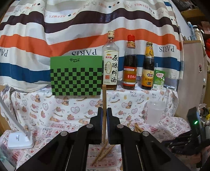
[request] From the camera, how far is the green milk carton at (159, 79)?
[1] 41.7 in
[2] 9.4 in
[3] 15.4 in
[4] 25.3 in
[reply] 3
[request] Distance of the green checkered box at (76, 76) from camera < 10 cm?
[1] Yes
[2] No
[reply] 2
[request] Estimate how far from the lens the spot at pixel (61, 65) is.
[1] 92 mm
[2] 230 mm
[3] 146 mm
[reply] 2
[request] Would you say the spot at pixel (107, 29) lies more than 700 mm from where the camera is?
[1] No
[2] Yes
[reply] 1
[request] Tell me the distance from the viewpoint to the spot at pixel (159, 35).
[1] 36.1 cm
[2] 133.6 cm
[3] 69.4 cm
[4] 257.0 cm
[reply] 1
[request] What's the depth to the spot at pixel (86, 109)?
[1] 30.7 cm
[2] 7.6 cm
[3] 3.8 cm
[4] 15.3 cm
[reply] 1
